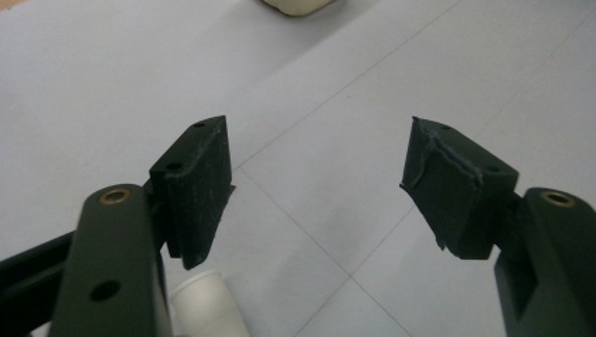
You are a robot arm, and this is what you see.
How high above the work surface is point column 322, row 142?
Measured up from the work surface, point column 322, row 142 is at 0.0 centimetres.

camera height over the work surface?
The lens's height over the work surface is 16.1 centimetres.

